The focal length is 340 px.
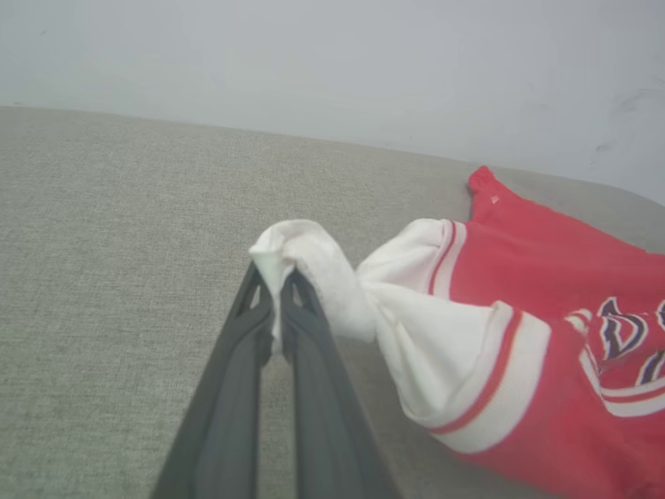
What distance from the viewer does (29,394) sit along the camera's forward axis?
13.1cm

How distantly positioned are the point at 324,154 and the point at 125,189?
217 millimetres

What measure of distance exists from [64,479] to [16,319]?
0.085 meters

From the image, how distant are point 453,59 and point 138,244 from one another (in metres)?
0.585

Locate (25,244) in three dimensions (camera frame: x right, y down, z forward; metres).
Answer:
(-0.189, -0.002, 0.185)

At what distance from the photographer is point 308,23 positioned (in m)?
0.494

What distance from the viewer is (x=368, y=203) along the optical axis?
0.318 metres

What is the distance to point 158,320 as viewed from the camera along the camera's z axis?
174 millimetres

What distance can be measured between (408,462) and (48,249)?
0.231m

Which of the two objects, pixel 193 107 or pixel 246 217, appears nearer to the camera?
pixel 246 217

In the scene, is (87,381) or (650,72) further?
(650,72)

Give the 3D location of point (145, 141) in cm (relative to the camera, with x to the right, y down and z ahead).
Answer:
(-19.2, -11.2, 32.4)

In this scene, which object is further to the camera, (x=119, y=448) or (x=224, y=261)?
(x=224, y=261)

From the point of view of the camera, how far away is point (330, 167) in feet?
1.198

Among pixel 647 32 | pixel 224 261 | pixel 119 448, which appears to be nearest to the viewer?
pixel 119 448

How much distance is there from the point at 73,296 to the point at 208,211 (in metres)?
0.110

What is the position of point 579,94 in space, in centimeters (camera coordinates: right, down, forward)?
(46.1, -29.1, 66.7)

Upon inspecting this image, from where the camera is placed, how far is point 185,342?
0.170 meters

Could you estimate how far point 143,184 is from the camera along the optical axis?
259 mm

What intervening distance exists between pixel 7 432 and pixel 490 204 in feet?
1.260

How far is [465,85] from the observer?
610 mm

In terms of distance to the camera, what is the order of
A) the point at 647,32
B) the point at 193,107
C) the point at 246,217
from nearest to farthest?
the point at 246,217, the point at 193,107, the point at 647,32

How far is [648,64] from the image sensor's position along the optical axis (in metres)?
0.653
